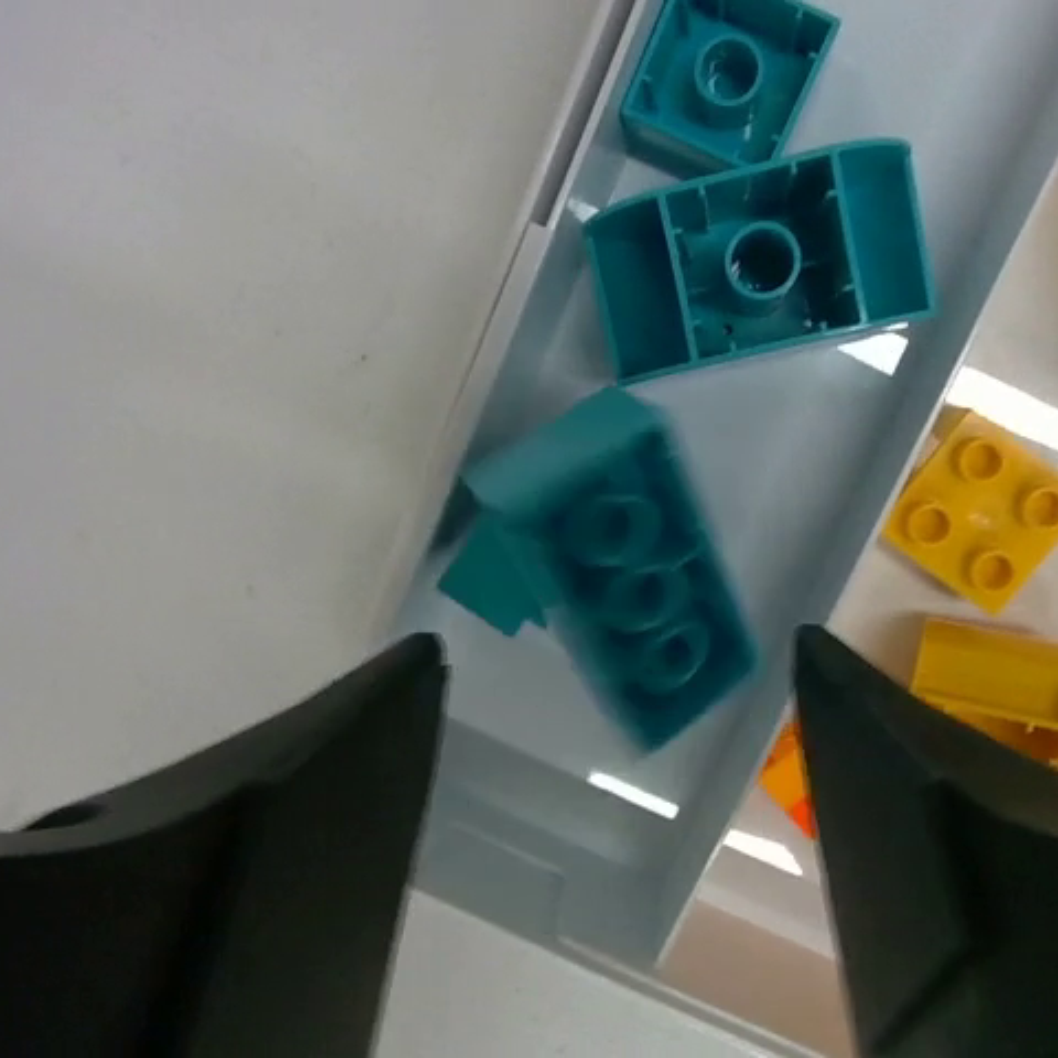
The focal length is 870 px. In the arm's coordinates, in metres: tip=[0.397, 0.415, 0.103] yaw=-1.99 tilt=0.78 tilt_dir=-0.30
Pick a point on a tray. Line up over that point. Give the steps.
Tray: pixel (571, 838)
Going straight down, the gripper lands at: (625, 635)
Error right in the picture ≈ -0.021 m
Error up in the picture ≈ -0.062 m
Picture right, in the arm's axes = (cos(yaw), sin(yaw)) = (cos(-1.99), sin(-1.99)) = (-0.407, -0.913)
Picture up, in the arm's axes = (-sin(yaw), cos(yaw)) = (0.913, -0.407)
Move = error right × picture right + error up × picture up = -0.021 × (-0.407, -0.913) + (-0.062) × (0.913, -0.407) = (-0.048, 0.044) m
Target = tip + move = (0.397, 0.415) + (-0.048, 0.044) = (0.349, 0.459) m
Length of the move = √((-0.048)² + 0.044²) = 0.065 m
Lined up before moving (within 0.02 m)? 0.065 ≥ 0.02, so no
